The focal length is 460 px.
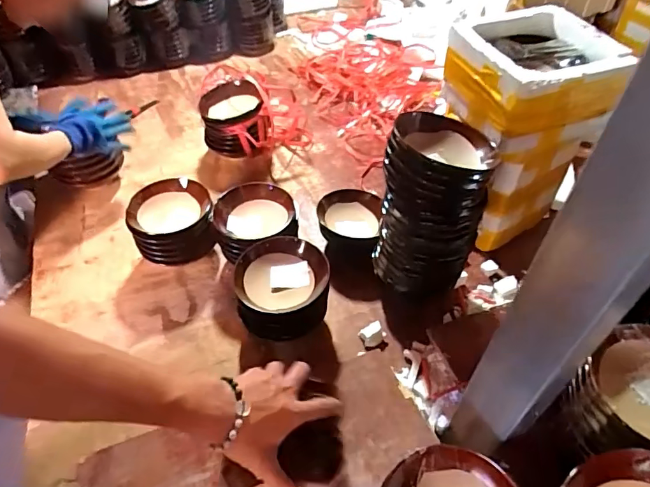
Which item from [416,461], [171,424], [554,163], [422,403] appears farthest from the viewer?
[554,163]

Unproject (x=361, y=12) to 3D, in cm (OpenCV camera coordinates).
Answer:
(14.3, -91.5, 183.0)

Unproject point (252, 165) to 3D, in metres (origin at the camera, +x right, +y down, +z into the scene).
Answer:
(-0.195, -0.209, 1.237)

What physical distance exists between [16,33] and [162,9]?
1.565ft

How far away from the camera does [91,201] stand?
1147 mm

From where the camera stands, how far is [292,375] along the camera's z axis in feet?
1.870

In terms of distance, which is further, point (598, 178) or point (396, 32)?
point (396, 32)

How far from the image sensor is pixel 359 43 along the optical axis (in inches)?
64.39

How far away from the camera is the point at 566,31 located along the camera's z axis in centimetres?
89.1

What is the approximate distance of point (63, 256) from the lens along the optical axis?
1.024 metres

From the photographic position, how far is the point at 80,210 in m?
1.123

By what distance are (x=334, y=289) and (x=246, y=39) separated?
107.5 centimetres

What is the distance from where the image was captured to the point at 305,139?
1.273 meters

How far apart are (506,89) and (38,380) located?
74.6 centimetres

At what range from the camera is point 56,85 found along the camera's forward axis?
4.907 ft

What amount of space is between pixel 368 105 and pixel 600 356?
0.976 meters

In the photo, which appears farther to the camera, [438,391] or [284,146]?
[284,146]

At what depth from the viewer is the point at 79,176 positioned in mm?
1092

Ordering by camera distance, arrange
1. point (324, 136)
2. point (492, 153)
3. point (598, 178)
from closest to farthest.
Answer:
1. point (598, 178)
2. point (492, 153)
3. point (324, 136)

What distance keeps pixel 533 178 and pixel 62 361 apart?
0.817 metres

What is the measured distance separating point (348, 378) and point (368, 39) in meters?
1.266

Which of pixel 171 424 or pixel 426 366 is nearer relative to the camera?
pixel 171 424

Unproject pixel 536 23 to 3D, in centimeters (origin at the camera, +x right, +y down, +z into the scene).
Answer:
(39.6, -41.2, 86.4)
